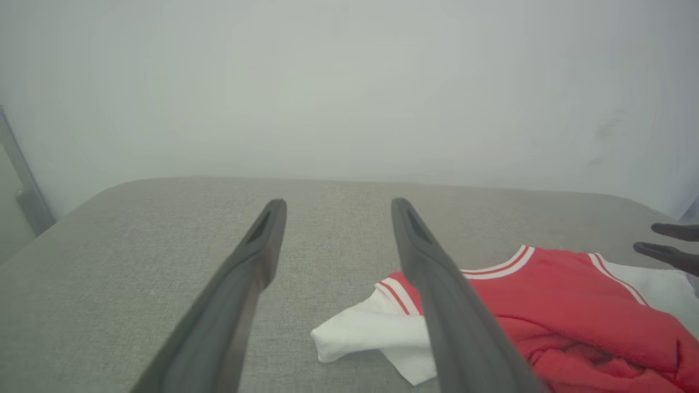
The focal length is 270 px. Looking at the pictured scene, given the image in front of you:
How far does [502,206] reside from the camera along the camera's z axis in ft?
1.47

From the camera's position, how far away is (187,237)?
12.39 inches

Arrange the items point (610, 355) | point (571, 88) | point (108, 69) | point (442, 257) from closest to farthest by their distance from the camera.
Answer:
point (442, 257)
point (610, 355)
point (108, 69)
point (571, 88)

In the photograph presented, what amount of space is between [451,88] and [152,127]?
25.98 inches

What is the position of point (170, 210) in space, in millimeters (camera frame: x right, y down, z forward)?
(-244, 32, 363)

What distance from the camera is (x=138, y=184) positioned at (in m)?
0.44

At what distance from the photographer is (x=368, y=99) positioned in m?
0.58

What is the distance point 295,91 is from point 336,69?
0.319 ft

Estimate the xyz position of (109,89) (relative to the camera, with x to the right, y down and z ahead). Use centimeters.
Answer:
(-48.5, -20.0, 52.2)

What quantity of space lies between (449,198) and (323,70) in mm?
354

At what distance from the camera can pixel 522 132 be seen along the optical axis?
2.132 feet

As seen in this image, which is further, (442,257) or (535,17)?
(535,17)

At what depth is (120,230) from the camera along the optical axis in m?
0.32

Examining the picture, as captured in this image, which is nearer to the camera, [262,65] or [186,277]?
[186,277]

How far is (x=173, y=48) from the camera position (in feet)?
1.64

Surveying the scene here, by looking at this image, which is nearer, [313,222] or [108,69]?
[313,222]

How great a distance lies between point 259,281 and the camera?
0.08 m

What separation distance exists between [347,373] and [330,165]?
486 millimetres

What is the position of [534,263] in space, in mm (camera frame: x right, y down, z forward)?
(224, 91, 313)

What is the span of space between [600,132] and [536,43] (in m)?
0.33

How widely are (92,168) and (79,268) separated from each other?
473 millimetres

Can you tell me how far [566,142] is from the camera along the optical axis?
2.208 feet

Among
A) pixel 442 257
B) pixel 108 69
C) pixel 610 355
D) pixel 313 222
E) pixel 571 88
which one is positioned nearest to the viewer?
pixel 442 257
